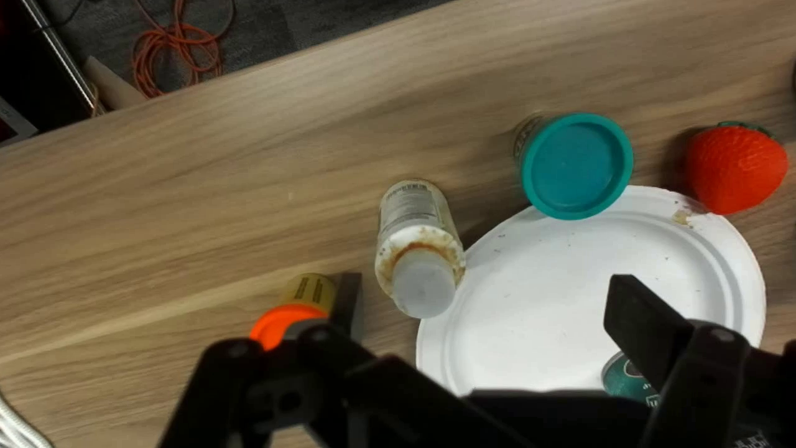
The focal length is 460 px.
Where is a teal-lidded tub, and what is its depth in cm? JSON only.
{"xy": [577, 165], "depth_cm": 21.2}
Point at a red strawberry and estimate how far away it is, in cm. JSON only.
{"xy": [737, 168], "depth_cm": 22.5}
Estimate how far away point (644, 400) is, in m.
0.28
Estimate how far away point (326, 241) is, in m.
0.28
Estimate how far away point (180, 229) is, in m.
0.28
